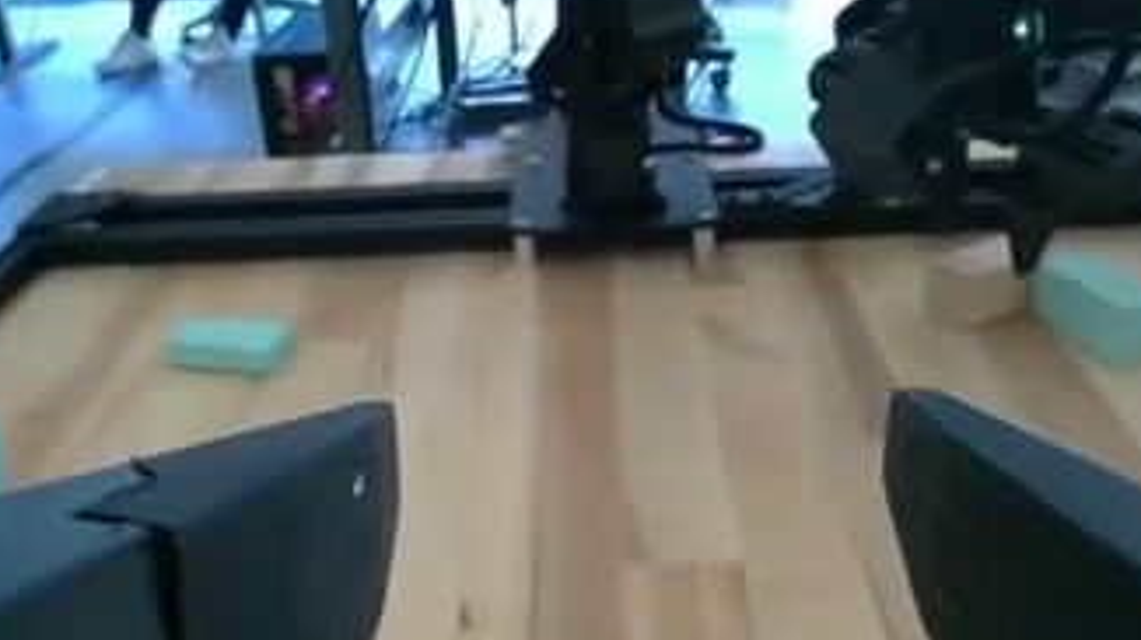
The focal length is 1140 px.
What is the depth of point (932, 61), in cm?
49.7
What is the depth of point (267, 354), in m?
0.576
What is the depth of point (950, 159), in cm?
49.8
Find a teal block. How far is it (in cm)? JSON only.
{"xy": [1100, 306], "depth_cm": 54.6}
